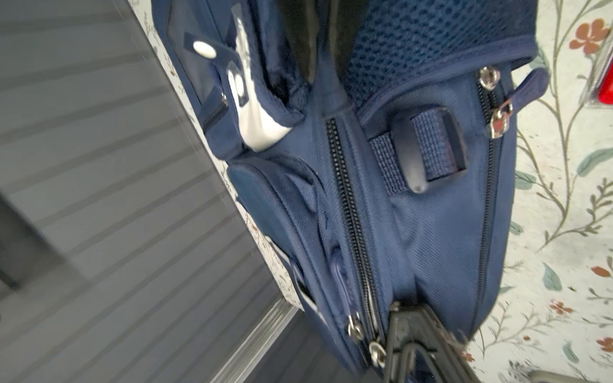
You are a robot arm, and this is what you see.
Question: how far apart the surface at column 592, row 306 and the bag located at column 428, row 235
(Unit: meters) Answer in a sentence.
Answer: The surface at column 592, row 306 and the bag located at column 428, row 235 are 0.213 m apart.

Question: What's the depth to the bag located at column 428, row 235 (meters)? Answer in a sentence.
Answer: The bag located at column 428, row 235 has a depth from the camera of 0.109 m.

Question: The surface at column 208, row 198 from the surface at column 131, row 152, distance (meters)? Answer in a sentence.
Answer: The distance separating the surface at column 208, row 198 and the surface at column 131, row 152 is roughly 0.164 m.

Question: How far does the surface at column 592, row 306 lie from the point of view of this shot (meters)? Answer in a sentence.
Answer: The camera is separated from the surface at column 592, row 306 by 0.186 m.

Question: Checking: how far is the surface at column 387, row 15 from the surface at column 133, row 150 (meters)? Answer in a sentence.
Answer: In the real scene, the surface at column 387, row 15 and the surface at column 133, row 150 are separated by 0.513 m, point to point.

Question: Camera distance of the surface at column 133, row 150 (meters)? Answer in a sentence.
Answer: From the viewpoint of this photo, the surface at column 133, row 150 is 0.466 m away.

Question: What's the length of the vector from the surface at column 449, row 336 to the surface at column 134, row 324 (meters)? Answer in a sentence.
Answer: distance from the surface at column 449, row 336 to the surface at column 134, row 324 is roughly 0.584 m

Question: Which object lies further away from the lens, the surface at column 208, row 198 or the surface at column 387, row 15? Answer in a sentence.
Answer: When the surface at column 208, row 198 and the surface at column 387, row 15 are compared by camera distance, the farther is the surface at column 208, row 198.

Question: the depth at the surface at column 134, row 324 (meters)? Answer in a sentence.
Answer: The range from the camera to the surface at column 134, row 324 is 0.479 m.

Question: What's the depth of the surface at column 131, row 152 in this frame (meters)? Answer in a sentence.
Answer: In this image, the depth of the surface at column 131, row 152 is roughly 0.464 m.

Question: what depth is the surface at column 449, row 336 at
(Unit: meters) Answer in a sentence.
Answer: Along the camera's viewing axis, the surface at column 449, row 336 is 0.095 m out.

